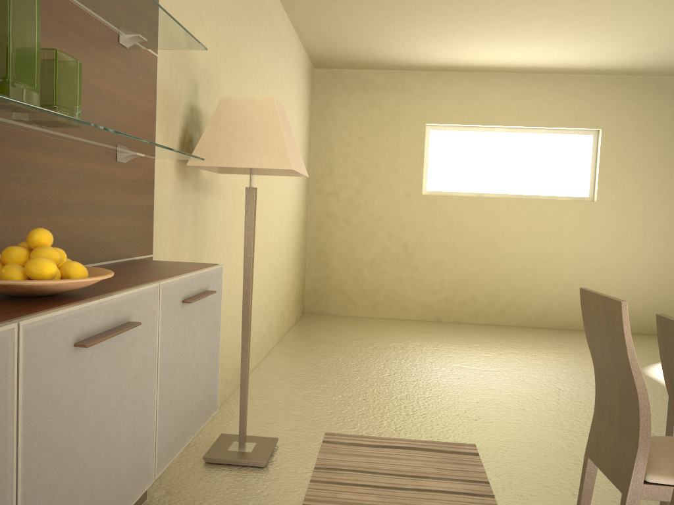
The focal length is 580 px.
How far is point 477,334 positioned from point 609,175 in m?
2.45

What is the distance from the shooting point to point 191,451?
2.99 metres

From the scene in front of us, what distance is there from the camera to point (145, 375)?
1546 millimetres

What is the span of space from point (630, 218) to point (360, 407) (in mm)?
4667

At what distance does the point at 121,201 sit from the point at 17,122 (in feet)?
2.44

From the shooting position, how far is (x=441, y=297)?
707cm

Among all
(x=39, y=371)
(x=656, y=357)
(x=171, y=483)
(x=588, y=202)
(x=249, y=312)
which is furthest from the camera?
(x=588, y=202)

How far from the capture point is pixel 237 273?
13.0 ft

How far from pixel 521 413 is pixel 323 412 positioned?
1.31m

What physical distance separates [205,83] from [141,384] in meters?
1.99

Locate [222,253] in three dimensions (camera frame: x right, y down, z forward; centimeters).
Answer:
(-70, 1, 356)

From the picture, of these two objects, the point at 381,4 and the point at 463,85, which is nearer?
the point at 381,4

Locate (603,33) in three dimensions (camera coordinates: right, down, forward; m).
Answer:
(2.42, -1.99, 5.29)

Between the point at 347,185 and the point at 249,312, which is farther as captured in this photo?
the point at 347,185

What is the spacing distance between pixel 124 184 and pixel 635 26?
4804mm

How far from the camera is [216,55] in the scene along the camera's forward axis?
3.25 metres

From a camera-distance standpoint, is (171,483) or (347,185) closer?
(171,483)

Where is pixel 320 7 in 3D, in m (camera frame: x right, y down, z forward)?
(-0.14, -2.08, 4.96)

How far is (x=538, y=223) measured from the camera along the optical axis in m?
6.91

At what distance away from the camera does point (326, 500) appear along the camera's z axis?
2.54 metres

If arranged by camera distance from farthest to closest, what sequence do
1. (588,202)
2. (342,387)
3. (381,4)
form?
(588,202), (381,4), (342,387)

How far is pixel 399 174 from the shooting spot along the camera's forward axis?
703 centimetres

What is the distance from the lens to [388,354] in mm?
5317
